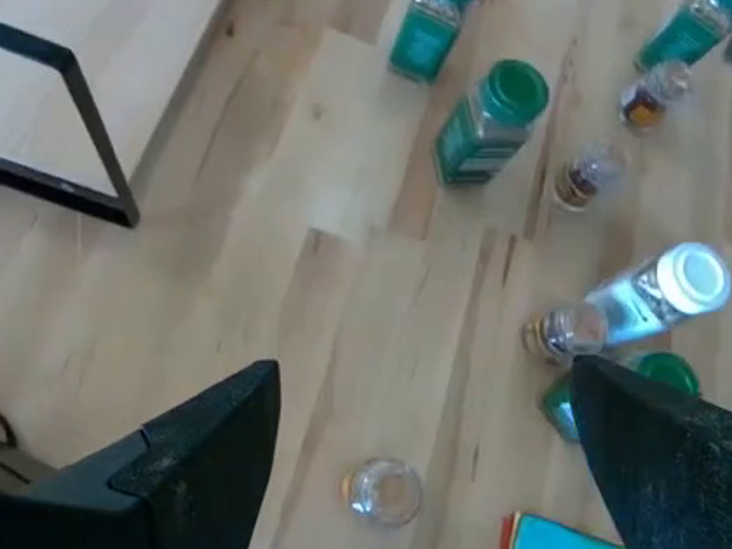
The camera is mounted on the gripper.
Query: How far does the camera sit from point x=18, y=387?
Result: 13.6 inches
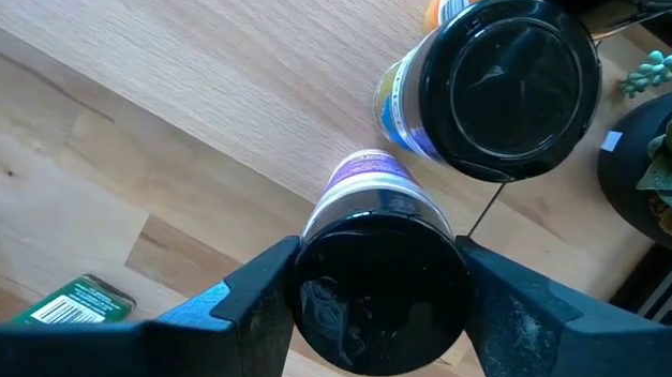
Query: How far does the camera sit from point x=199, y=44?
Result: 6.9 inches
